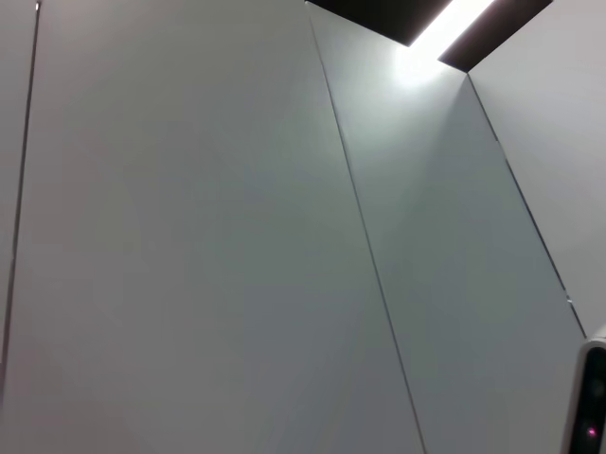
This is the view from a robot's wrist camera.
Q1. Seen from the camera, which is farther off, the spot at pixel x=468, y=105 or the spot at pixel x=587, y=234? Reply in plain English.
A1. Of the pair the spot at pixel x=468, y=105 and the spot at pixel x=587, y=234, the one farther out is the spot at pixel x=468, y=105.

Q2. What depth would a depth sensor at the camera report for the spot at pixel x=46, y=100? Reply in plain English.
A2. From where the picture was taken, the spot at pixel x=46, y=100 is about 568 mm away.

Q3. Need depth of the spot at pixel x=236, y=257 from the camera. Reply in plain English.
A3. The camera depth at the spot at pixel x=236, y=257 is 582 mm.

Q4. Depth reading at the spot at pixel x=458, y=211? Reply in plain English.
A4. The spot at pixel x=458, y=211 has a depth from the camera of 818 mm.

